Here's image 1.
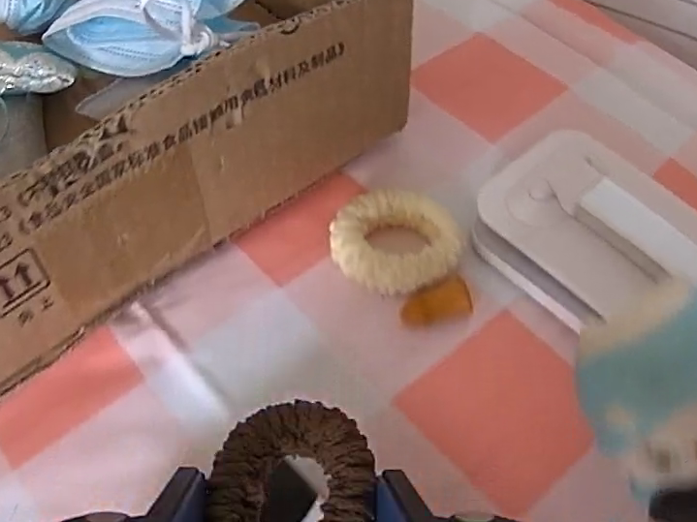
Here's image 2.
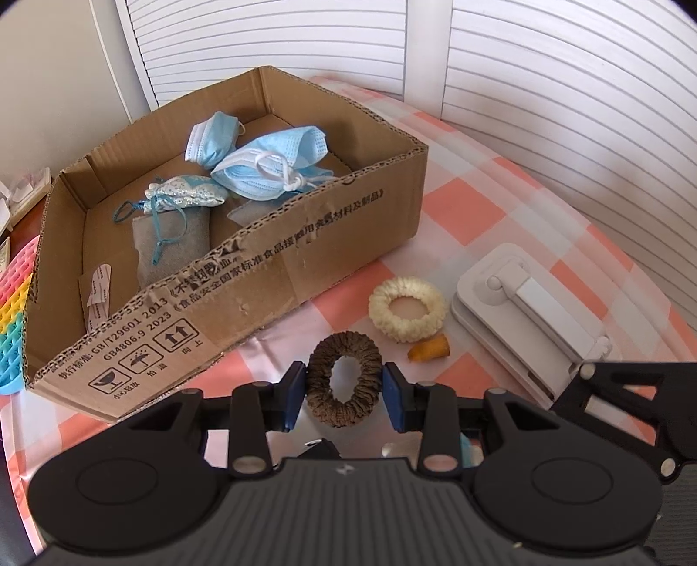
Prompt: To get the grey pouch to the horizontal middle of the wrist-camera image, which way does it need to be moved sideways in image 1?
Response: right

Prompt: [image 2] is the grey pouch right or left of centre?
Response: left

